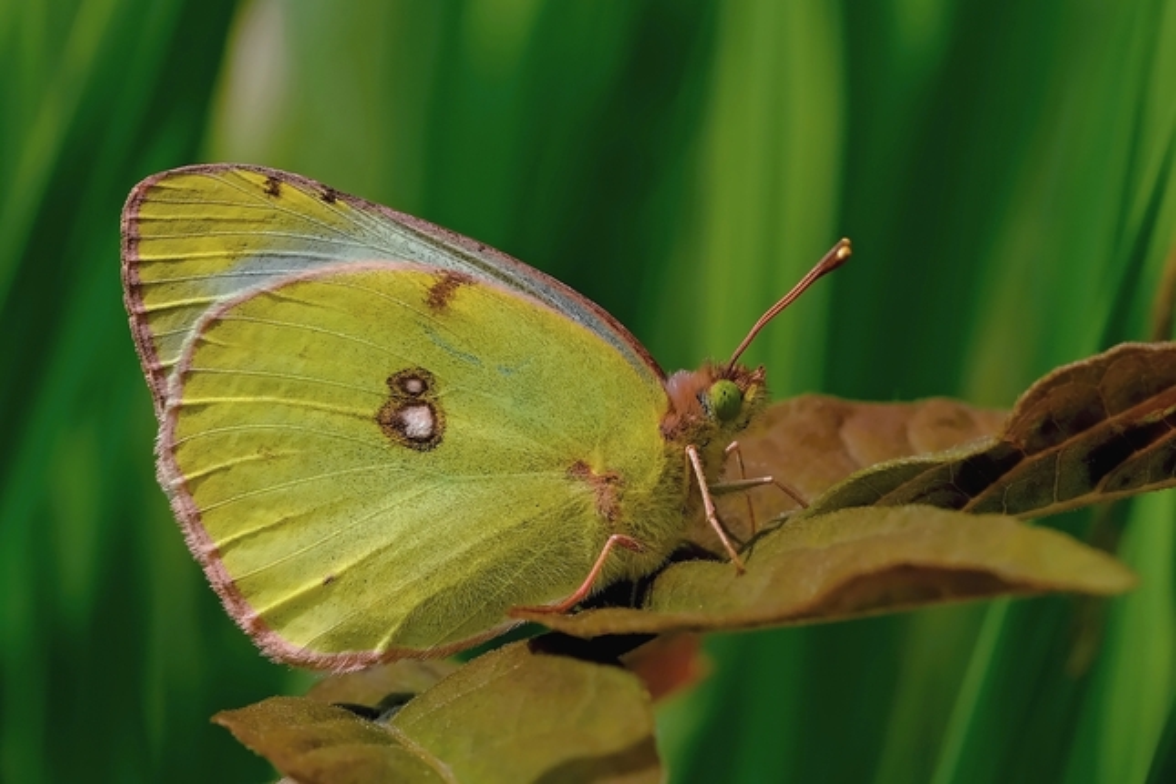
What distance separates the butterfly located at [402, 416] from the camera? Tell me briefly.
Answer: It's roughly 0.070m from the lens.
